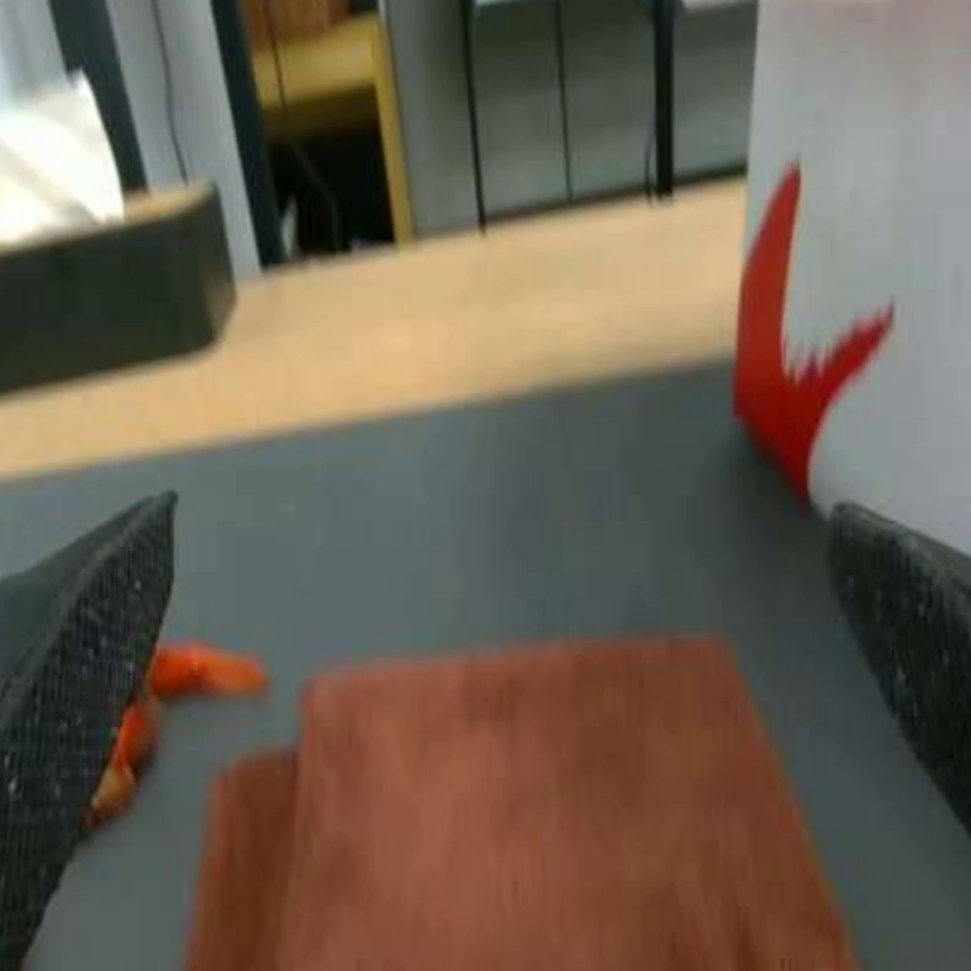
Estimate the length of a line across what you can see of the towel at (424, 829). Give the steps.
Real size ≈ 15.8 cm
Edge pixels: (208, 831), (806, 826)
Apparent size = √((806 - 208)² + (831 - 826)²) = 598 px
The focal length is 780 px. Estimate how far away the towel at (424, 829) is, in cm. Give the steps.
Depth = focal length · real size / apparent size = 780 · 15.8 / 598 = 20.6 cm
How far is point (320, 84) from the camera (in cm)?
205.0
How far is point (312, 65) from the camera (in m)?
2.03
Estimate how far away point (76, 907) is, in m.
0.22
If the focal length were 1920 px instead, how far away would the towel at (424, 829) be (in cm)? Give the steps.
Depth = focal length · real size / apparent size = 1920 · 15.8 / 598 = 50.7 cm
